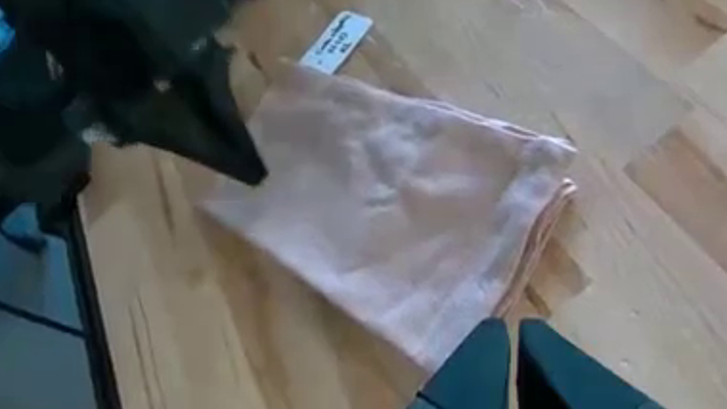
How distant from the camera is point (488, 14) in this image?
14.41 inches

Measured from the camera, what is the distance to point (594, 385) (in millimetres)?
73

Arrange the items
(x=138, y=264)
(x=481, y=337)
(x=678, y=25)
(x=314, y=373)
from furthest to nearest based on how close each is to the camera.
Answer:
(x=138, y=264) → (x=314, y=373) → (x=678, y=25) → (x=481, y=337)

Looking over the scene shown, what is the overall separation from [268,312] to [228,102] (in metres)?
0.122

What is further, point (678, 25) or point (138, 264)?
point (138, 264)

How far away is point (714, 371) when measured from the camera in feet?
0.711

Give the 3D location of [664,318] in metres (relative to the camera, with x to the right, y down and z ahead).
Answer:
(0.123, 0.046, 0.236)

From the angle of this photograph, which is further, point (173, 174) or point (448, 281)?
point (173, 174)

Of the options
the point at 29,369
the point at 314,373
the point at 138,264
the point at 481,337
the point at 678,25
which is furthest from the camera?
the point at 29,369

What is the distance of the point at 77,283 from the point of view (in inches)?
19.19

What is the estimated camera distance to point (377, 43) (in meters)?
0.411

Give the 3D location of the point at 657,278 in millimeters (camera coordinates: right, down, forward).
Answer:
(123, 31, 244)

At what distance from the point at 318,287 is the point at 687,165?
19.8 centimetres

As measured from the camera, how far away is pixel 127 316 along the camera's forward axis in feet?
1.439

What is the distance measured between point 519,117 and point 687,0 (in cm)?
10.0

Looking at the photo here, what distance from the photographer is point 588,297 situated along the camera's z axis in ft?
0.849

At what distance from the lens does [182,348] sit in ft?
1.296

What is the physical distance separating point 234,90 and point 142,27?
7.40 inches

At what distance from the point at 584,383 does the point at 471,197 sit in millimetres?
246

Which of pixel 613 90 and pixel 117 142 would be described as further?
pixel 117 142

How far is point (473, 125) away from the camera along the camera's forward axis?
33.0cm

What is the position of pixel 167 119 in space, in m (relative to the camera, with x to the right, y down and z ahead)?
(-0.101, -0.044, 0.348)

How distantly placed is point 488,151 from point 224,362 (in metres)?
0.194
